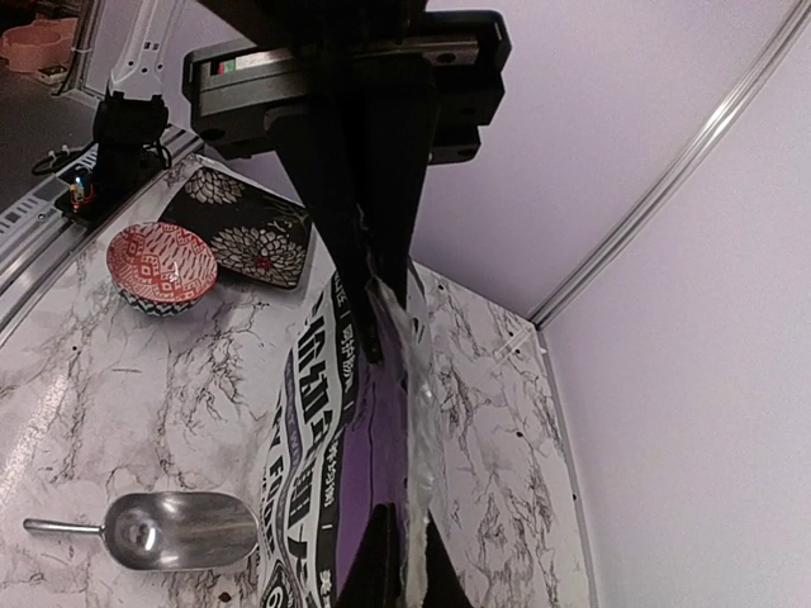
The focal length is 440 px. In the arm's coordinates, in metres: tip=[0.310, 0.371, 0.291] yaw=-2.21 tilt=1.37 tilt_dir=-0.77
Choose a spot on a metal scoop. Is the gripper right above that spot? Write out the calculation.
Metal scoop: pixel (167, 531)
Where the gripper would land: (322, 565)
Gap right in the picture ≈ -0.043 m
Gap up in the picture ≈ 0.054 m
Picture right, in the arm's axes = (cos(yaw), sin(yaw)) = (cos(-2.21), sin(-2.21)) = (-0.597, -0.803)
Picture up, in the arm's axes = (-sin(yaw), cos(yaw)) = (0.803, -0.597)
Move = gap right × picture right + gap up × picture up = -0.043 × (-0.597, -0.803) + 0.054 × (0.803, -0.597) = (0.069, 0.002) m
New position = tip + move = (0.310, 0.371) + (0.069, 0.002) = (0.379, 0.373) m
Distance to move = √(0.069² + 0.002²) = 0.069 m
Lined up (within 0.02 m)? 0.069 ≥ 0.02, so no
